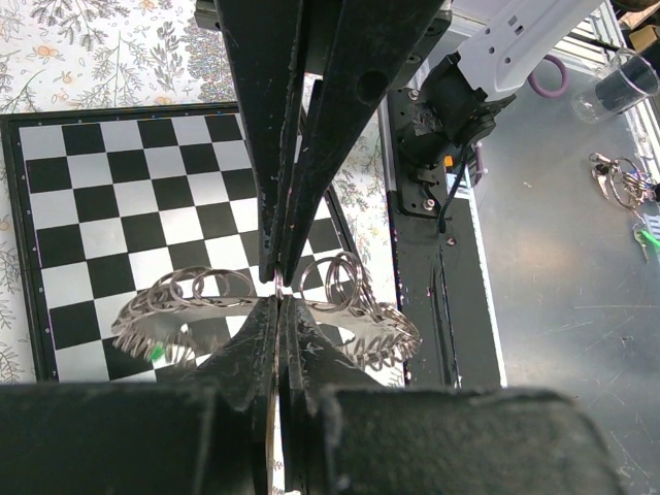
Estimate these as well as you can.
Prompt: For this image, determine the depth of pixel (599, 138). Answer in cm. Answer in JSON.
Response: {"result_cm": 78.4}

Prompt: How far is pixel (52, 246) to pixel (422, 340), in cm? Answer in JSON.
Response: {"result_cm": 38.2}

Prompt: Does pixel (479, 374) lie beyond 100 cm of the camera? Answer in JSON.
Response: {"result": false}

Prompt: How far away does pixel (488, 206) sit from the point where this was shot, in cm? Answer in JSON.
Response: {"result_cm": 61.8}

